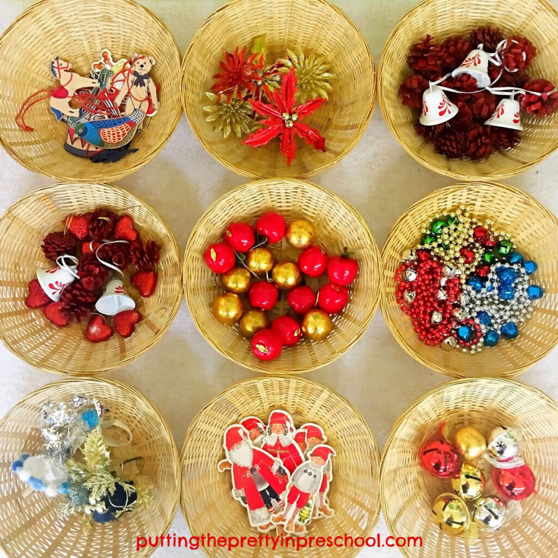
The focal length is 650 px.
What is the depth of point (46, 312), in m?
0.85
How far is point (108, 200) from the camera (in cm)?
85.0
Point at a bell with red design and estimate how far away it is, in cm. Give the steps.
Pixel: (439, 456)
Opposite edges: (432, 438), (446, 478)
Span in pixels = sqrt((446 - 432)**2 + (478 - 438)**2) = 42 px
Real span ~ 5.3 cm
Depth = focal length * real span / span in pixels = 650 * 5.3 / 42 = 82.0 cm
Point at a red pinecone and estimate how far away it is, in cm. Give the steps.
Pixel: (425, 58)
Opposite edges: (420, 39), (432, 78)
Span in pixels = sqrt((432 - 420)**2 + (78 - 39)**2) = 41 px
Real span ~ 5.3 cm
Depth = focal length * real span / span in pixels = 650 * 5.3 / 41 = 84.0 cm
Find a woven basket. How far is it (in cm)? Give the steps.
Pixel: (327, 236)
Opposite edges: (185, 263), (379, 275)
Span in pixels = sqrt((379 - 185)**2 + (275 - 263)**2) = 194 px
Real span ~ 25.0 cm
Depth = focal length * real span / span in pixels = 650 * 25.0 / 194 = 83.8 cm
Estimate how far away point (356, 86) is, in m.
0.85
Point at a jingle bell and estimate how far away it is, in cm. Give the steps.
Pixel: (450, 514)
Opposite edges: (439, 495), (462, 532)
Span in pixels = sqrt((462 - 439)**2 + (532 - 495)**2) = 44 px
Real span ~ 5.4 cm
Depth = focal length * real span / span in pixels = 650 * 5.4 / 44 = 79.8 cm
